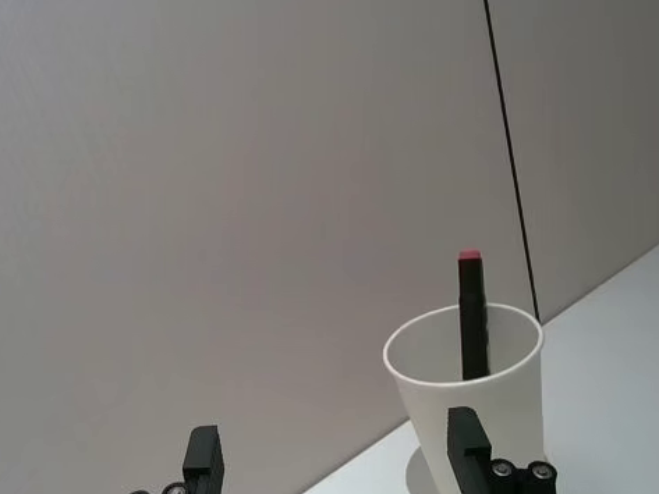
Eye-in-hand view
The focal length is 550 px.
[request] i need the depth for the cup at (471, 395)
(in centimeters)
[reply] 27.2 centimeters
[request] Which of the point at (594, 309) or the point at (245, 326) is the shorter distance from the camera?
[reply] the point at (245, 326)
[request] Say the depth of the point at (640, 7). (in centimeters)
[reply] 52.6 centimeters
